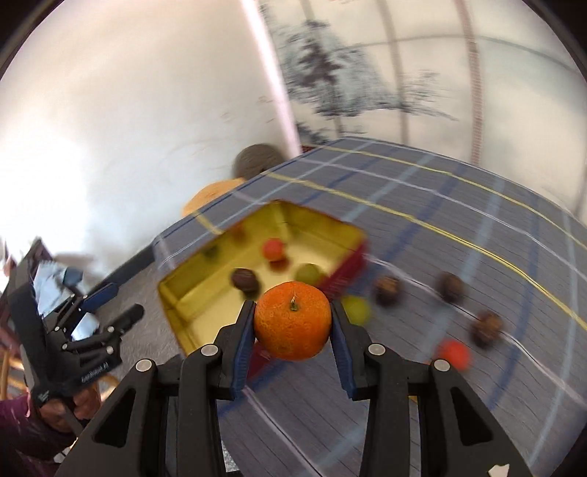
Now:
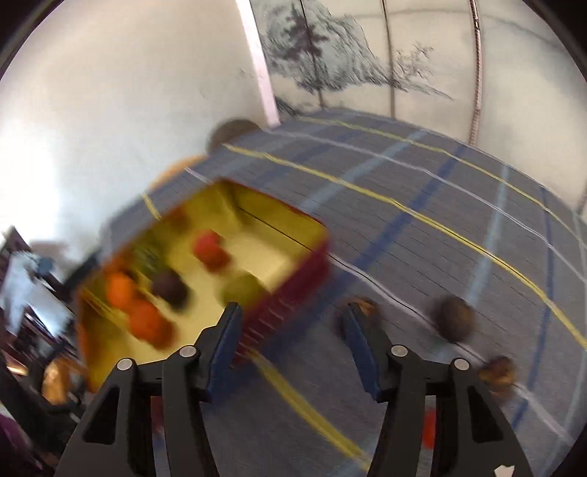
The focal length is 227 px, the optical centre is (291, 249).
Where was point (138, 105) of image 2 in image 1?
[166, 129]
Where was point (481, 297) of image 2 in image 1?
[473, 277]
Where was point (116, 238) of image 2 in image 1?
[173, 248]
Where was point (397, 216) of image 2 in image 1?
[410, 226]
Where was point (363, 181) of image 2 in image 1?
[383, 201]
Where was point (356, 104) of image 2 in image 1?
[371, 129]
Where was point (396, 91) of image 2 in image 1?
[406, 115]
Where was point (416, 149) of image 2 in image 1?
[425, 172]
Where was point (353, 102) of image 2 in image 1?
[368, 127]
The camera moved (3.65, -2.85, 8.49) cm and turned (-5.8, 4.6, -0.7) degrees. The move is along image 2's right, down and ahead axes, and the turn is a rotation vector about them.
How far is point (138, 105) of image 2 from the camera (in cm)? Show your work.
Same point in image 1: (166, 129)
Lens distortion: too large to triangulate
Depth ≈ 97.9 cm
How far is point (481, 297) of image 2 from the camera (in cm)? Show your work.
Same point in image 1: (473, 277)
Lens distortion: too large to triangulate
Depth ≈ 14.7 cm
